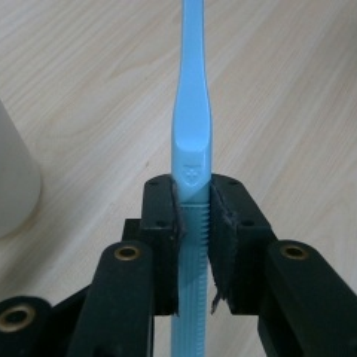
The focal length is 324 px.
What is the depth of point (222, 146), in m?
0.239
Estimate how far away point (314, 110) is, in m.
0.259
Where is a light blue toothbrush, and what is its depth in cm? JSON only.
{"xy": [192, 134], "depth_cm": 9.1}
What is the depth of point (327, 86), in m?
0.272
